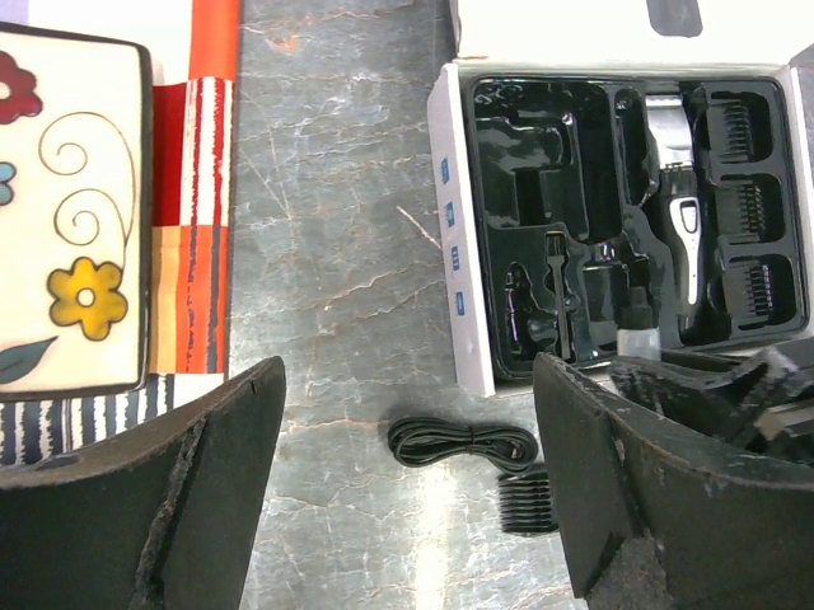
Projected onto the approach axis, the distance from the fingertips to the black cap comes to 3.3in.
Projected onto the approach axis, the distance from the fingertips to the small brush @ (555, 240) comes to 6.2in.
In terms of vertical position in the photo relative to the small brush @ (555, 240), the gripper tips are further down.
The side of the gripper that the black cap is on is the right.
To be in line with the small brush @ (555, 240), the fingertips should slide 3.7in to the right.
